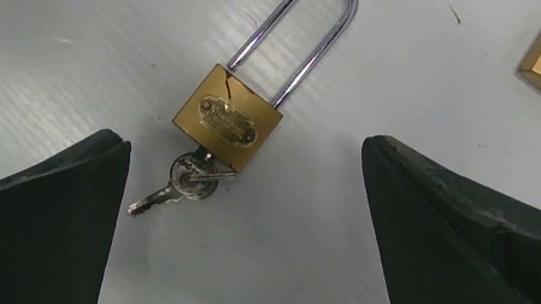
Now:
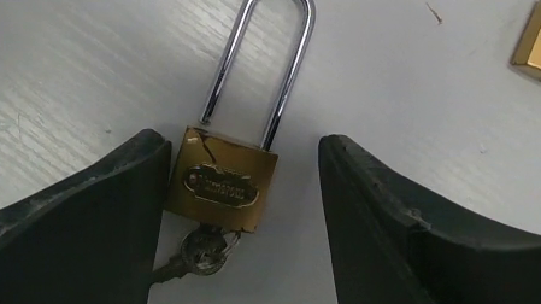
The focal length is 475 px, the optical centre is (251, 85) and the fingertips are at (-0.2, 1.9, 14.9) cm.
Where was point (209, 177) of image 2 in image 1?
[219, 109]
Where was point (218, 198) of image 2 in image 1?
[220, 129]
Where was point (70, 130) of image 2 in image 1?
[115, 64]
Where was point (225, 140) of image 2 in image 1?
[245, 84]
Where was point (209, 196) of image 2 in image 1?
[213, 124]
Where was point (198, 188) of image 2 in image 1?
[207, 115]
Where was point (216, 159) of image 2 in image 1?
[231, 97]
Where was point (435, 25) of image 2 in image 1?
[454, 25]
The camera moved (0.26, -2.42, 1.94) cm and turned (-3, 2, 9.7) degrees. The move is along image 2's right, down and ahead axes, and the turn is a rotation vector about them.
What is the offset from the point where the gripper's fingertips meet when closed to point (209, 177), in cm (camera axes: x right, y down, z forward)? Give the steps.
Match in image 1: (219, 109)
Lens distortion: small
With the camera's turn undone = (219, 109) rotated by (3, -2, -9.7) degrees = (205, 91)
Parallax in y = 91 - 177 = -86 px
Pixels from centre = 91 - 85 = 6 px
Depth = (focal length · move down - pixels from centre · move ahead) / parallax = (475 · (-2.42) - 6 · 1.94) / (-86) = (-1149.5 - 11.64) / (-86) = -1161.14 / (-86) = 13.5 cm
Right of the camera = (x - centre x) · depth / focal length = (209 - 251) · 13.5 / 475 = -1.2 cm
Down from the camera = (y - centre y) · depth / focal length = (177 - 85) · 13.5 / 475 = 2.6 cm
Offset = (right, down, depth) - fingertips = (-1.2, 2.6, 13.5) - (-0.2, 1.9, 14.9) = (-1.0, 0.7, -1.4) cm
If I closed now, would that point be between the fingertips? yes
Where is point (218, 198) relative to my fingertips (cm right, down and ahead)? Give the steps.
Match in image 1: (220, 129)
Lens distortion: small
With the camera's turn undone = (220, 129) rotated by (3, -2, -9.7) degrees = (209, 110)
Parallax in y = 110 - 198 = -88 px
Pixels from centre = 110 - 85 = 25 px
Depth = (focal length · move down - pixels from centre · move ahead) / parallax = (475 · (-2.42) - 25 · 1.94) / (-88) = (-1149.5 - 48.5) / (-88) = -1198 / (-88) = 13.6 cm
Right of the camera = (x - centre x) · depth / focal length = (218 - 251) · 13.6 / 475 = -0.9 cm
Down from the camera = (y - centre y) · depth / focal length = (198 - 85) · 13.6 / 475 = 3.2 cm
Offset = (right, down, depth) - fingertips = (-0.9, 3.2, 13.6) - (-0.2, 1.9, 14.9) = (-0.7, 1.3, -1.3) cm
If I closed now, would that point be between the fingertips? yes
